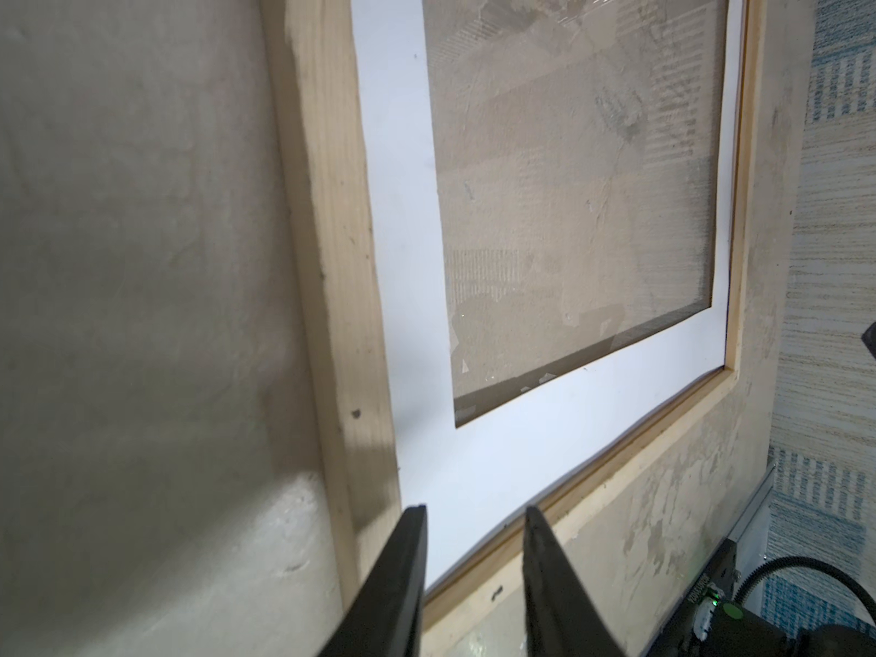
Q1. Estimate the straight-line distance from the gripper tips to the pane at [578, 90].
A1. 18 cm.

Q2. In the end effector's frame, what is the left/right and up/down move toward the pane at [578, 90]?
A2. Right 5 cm, then up 10 cm.

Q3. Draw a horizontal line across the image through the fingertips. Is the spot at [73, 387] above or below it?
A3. Above.

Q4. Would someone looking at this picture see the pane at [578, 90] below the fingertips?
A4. No.

